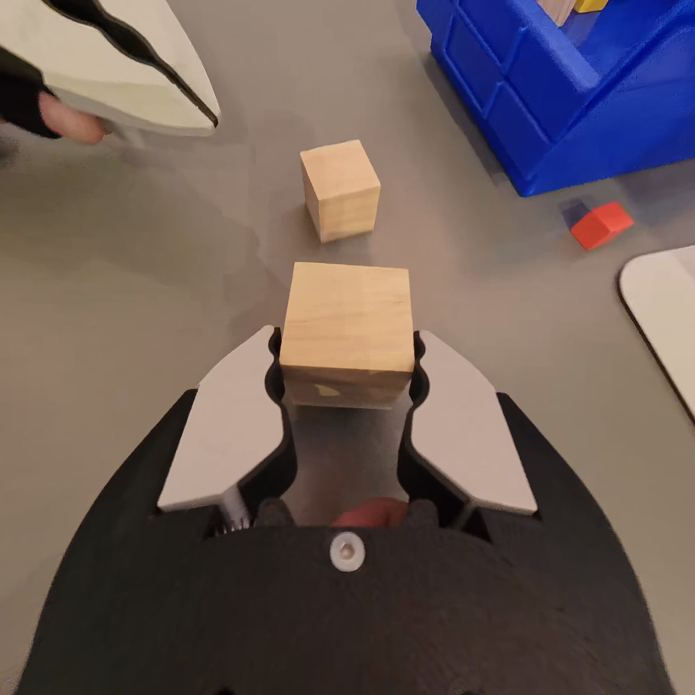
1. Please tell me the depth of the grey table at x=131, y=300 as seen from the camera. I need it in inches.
7.3 in
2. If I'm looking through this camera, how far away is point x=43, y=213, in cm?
20.3 cm
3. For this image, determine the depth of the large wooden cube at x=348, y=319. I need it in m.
0.116 m
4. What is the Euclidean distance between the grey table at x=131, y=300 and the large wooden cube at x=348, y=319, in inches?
6.1 in
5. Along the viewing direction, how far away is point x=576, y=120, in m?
0.157 m
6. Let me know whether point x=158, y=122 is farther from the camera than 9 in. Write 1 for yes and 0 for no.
0
